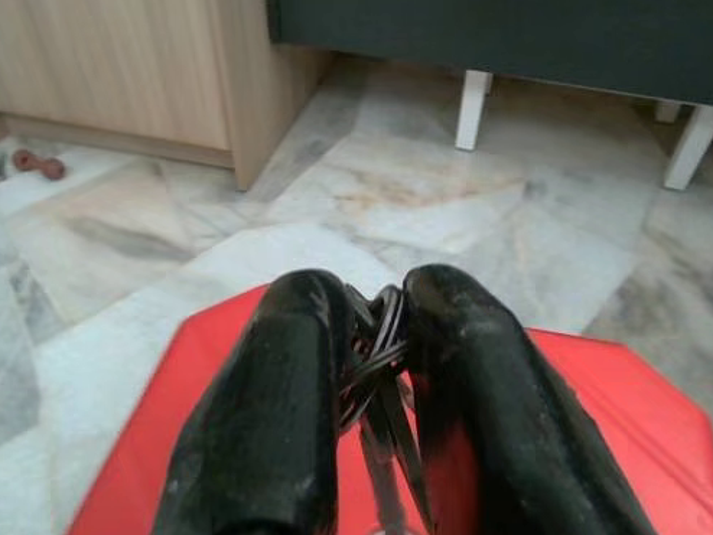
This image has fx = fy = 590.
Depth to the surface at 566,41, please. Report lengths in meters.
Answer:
0.888 m
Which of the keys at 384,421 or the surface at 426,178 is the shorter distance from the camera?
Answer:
the keys at 384,421
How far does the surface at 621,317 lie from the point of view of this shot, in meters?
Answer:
0.868 m
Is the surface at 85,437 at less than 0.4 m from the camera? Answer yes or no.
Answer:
no
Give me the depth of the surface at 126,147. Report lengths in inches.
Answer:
43.4 in
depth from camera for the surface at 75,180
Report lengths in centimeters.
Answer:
107.0 cm
